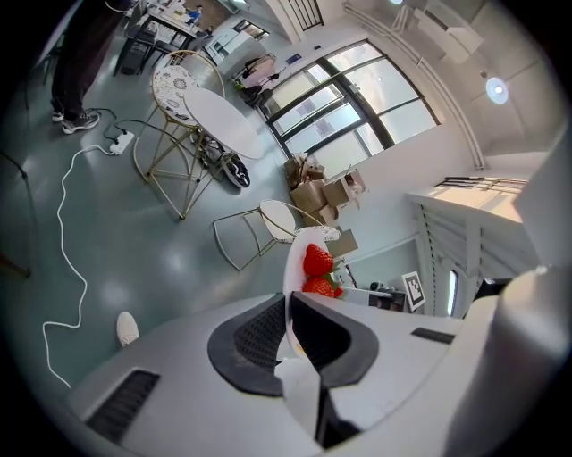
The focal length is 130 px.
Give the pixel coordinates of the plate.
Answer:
(295, 260)

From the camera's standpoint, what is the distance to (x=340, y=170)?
11.084ft

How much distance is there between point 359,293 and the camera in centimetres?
18.7

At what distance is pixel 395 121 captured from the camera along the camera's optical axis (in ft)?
7.888

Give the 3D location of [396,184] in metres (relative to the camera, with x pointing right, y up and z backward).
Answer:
(2.627, 1.067, -2.684)

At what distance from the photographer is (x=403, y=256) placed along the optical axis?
9.889 feet

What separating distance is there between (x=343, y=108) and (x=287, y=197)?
10.089 ft

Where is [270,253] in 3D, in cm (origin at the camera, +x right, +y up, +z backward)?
(-19.2, -27.2, -145.1)

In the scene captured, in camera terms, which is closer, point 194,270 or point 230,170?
point 194,270

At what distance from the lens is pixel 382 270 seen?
3.306 m

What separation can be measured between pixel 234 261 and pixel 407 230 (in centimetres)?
401.2

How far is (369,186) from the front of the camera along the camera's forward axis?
2942 millimetres

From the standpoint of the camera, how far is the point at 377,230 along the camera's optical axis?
10.402ft

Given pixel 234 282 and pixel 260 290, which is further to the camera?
pixel 260 290

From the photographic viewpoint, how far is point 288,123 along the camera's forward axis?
11.091 feet

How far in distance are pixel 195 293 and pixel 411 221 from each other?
434.2cm

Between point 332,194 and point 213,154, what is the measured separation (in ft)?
7.040

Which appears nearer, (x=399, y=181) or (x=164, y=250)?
(x=164, y=250)
